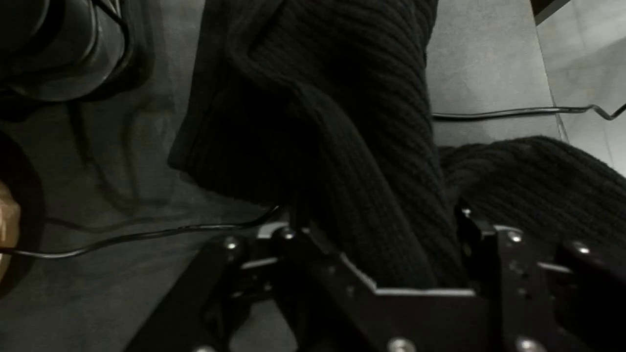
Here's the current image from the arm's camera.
**Say whether point (55,112) sits closer to the lens than the black cloth at (347,92) does.**
nope

**How far is point (398,313) from where the picture was taken? A rough figure will do.**
78 mm

**Quick one: point (541,270) nearer the lens than point (180,69)?**
yep

**I want to know how far point (180,69) is from the black cloth at (347,92). A rough figure will do.**
175 mm

